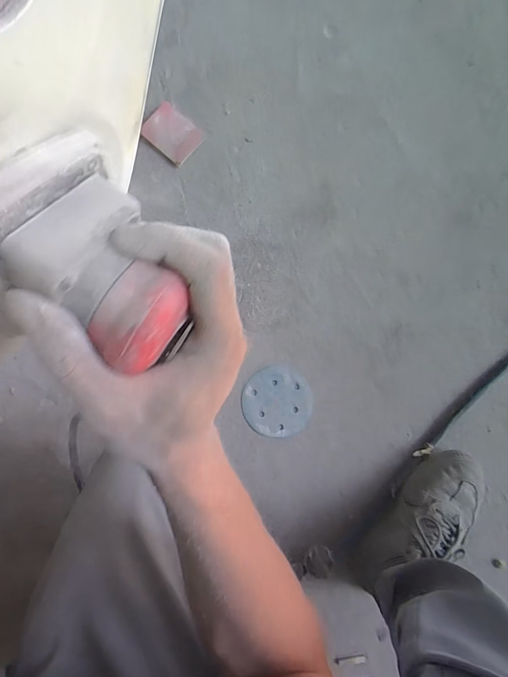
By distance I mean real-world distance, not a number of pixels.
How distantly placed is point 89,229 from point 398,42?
28.59 inches

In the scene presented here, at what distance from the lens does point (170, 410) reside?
0.563 feet

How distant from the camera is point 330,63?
629mm

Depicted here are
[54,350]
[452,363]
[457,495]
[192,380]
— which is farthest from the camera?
[452,363]

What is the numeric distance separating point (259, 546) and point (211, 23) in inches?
31.96

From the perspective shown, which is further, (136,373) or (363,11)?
(363,11)

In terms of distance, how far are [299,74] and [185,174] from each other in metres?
0.259

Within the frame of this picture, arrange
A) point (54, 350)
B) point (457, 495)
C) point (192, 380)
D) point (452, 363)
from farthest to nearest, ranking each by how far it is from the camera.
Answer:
1. point (452, 363)
2. point (457, 495)
3. point (192, 380)
4. point (54, 350)

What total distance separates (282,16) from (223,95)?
161mm

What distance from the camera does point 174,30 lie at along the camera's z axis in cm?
65.3

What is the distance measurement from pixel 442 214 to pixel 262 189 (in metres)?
0.301

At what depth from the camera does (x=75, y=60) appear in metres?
0.162

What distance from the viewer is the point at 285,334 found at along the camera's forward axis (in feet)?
2.019

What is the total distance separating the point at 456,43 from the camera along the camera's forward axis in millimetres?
604

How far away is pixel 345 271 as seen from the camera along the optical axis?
0.614 metres

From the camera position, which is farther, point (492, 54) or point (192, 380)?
point (492, 54)

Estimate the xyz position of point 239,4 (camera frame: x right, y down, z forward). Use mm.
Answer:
(-26, -585, 639)

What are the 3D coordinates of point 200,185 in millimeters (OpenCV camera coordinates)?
(-94, -269, 640)

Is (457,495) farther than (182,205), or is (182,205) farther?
(182,205)

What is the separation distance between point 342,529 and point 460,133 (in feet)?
2.194

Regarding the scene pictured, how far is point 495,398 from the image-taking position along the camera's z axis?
1.869ft

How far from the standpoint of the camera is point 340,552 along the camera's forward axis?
1.872 feet

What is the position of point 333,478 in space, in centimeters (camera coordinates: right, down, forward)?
(13.1, 22.9, 59.7)
